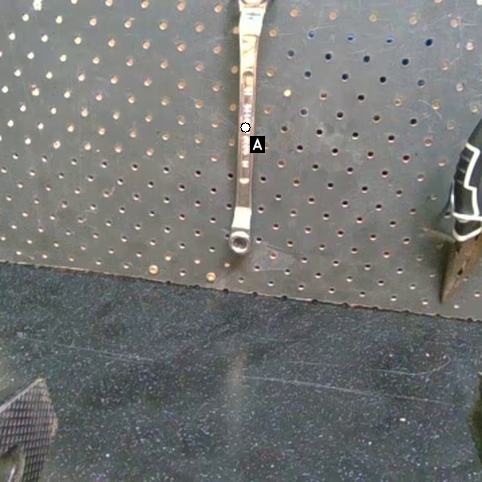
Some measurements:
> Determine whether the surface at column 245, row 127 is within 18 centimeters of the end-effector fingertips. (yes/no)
no
